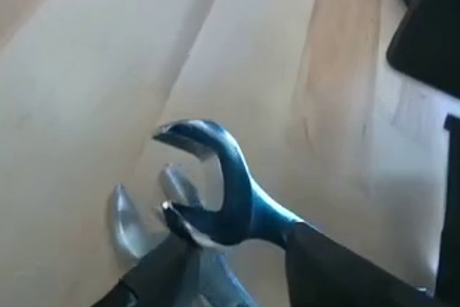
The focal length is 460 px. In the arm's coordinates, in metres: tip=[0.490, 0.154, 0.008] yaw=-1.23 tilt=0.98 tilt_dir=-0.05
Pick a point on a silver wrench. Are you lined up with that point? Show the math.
Silver wrench: pixel (229, 302)
Spot straight below the gripper: (221, 264)
Error right in the image ≈ 0.003 m
Error up in the image ≈ -0.010 m
Image right, in the arm's axes = (cos(yaw), sin(yaw)) = (cos(-1.23), sin(-1.23)) = (0.334, -0.942)
Image up, in the arm's axes = (-sin(yaw), cos(yaw)) = (0.942, 0.334)
Move = error right × image right + error up × image up = 0.003 × (0.334, -0.942) + (-0.010) × (0.942, 0.334) = (-0.008, -0.006) m
New position = tip + move = (0.490, 0.154) + (-0.008, -0.006) = (0.482, 0.148) m
Distance to move = √((-0.008)² + (-0.006)²) = 0.010 m
Lined up (within 0.02 m)? 0.010 < 0.02, so yes
